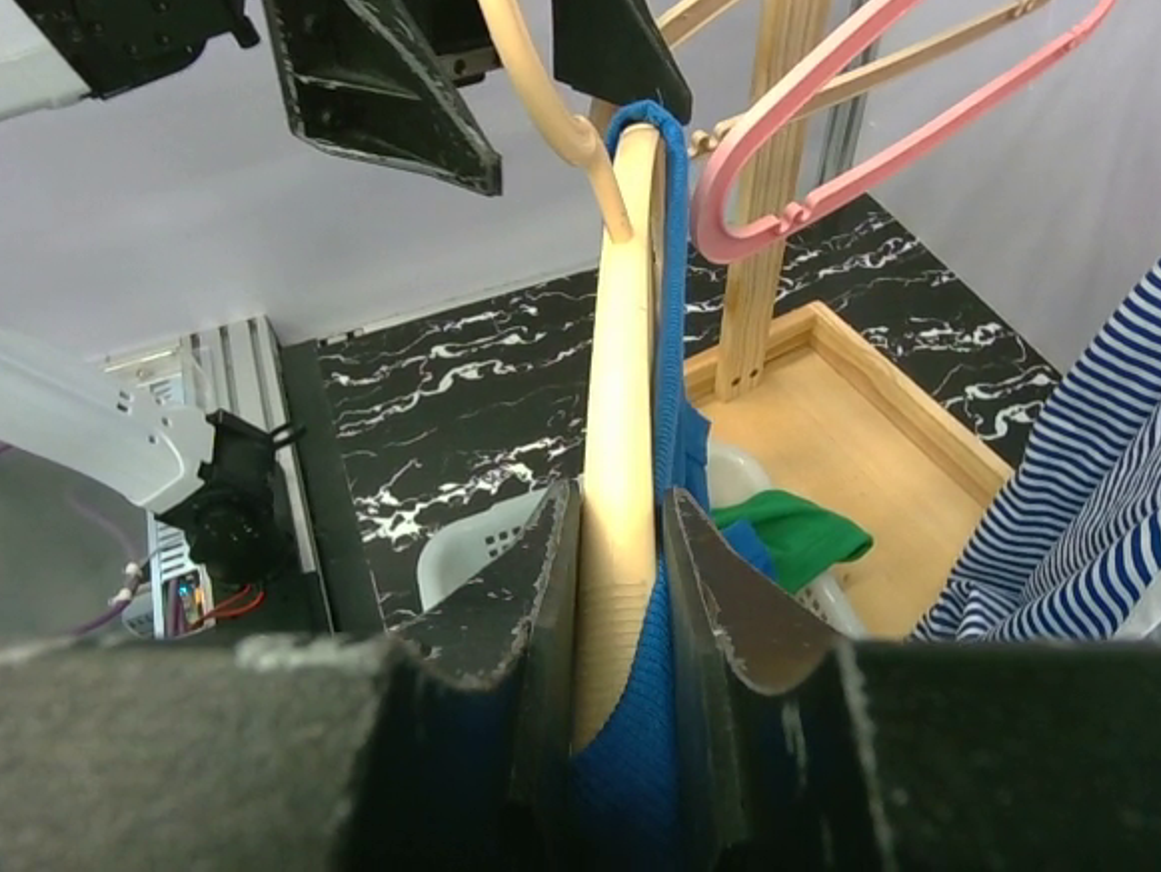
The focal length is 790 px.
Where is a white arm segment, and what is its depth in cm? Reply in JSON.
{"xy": [56, 407], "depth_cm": 46.6}
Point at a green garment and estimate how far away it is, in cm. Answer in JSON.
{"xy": [808, 537], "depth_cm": 54.4}
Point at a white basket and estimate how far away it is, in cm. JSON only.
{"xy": [460, 551], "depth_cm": 56.3}
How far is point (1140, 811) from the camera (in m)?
0.030
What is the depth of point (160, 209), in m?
0.729
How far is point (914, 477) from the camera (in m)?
0.715
